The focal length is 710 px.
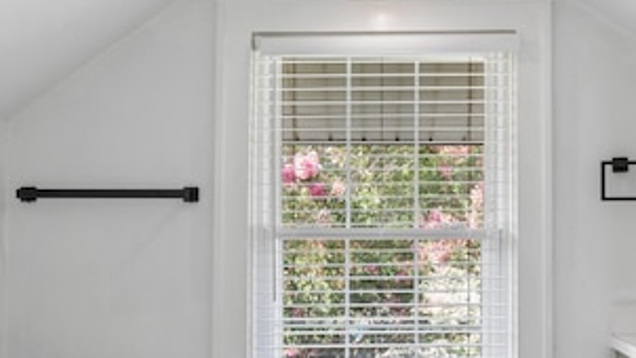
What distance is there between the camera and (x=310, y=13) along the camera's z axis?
8.62 ft

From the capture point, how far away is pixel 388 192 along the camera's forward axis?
262 centimetres

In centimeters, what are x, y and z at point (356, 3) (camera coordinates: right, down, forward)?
(15, -63, 261)

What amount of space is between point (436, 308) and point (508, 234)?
1.25 feet

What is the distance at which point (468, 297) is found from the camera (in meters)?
2.59

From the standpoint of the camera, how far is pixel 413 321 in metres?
2.57

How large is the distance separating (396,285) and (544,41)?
3.41 ft

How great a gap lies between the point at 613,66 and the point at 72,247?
6.90 ft

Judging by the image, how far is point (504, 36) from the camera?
2.56 m

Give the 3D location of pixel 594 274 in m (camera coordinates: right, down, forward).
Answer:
(1.02, 0.35, 2.51)

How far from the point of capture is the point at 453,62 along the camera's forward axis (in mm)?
2643

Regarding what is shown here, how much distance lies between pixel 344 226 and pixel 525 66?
2.90 feet

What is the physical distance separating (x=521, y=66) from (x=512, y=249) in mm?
669

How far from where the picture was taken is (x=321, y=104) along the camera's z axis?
2.66 meters

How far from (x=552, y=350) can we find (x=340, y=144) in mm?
1082

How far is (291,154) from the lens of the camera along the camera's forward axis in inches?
105

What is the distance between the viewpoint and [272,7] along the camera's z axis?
8.67 feet

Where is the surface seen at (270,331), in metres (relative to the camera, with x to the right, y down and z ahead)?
(-0.17, 0.57, 2.64)
